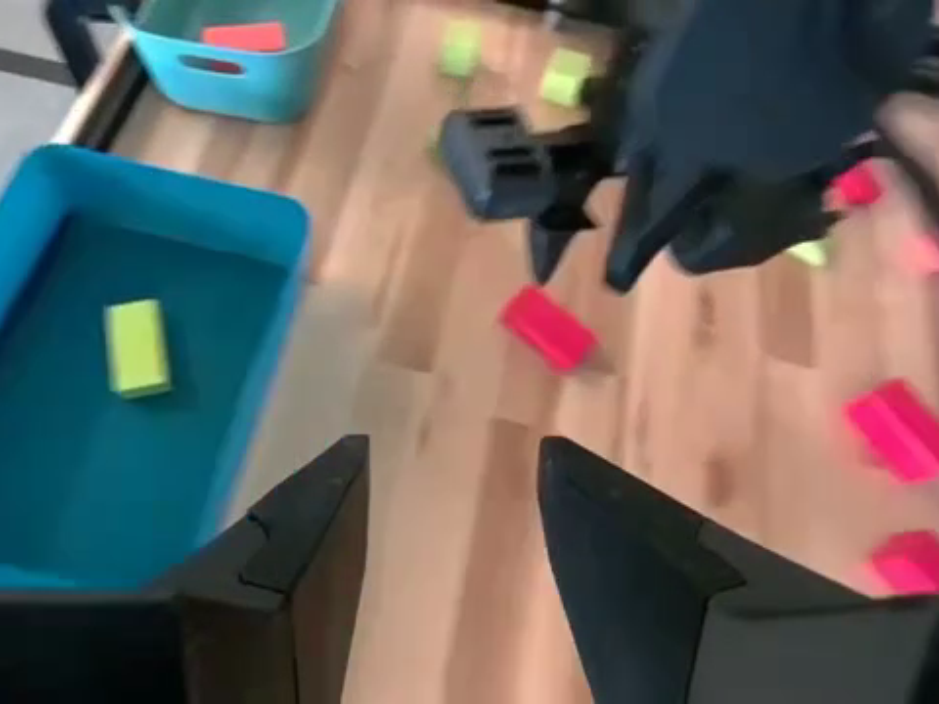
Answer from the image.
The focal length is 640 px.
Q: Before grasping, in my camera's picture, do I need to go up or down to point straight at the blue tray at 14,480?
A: down
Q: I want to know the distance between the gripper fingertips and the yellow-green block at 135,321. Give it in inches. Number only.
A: 13.7
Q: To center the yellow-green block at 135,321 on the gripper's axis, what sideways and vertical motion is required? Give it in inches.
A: left by 7.3, down by 2.4
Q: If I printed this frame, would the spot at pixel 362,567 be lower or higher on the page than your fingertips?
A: lower
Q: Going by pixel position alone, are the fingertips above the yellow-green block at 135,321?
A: no
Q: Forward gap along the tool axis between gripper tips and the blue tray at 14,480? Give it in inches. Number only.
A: 9.0
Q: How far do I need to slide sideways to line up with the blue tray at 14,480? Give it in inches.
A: left by 9.6
